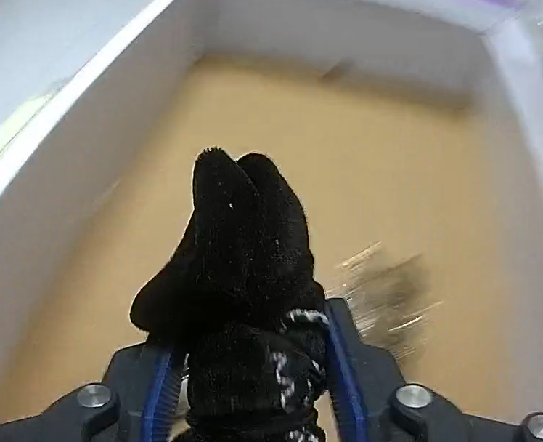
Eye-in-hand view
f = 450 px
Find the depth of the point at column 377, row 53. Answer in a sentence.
The depth is 41.0 cm.
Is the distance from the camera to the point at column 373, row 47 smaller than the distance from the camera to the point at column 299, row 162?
No
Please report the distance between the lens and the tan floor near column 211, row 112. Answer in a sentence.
It's about 37.2 cm away.
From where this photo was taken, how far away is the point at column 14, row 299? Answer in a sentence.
Its depth is about 21.9 cm.
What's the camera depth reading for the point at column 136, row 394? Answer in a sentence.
It's 8.1 cm away.
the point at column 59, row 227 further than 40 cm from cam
No
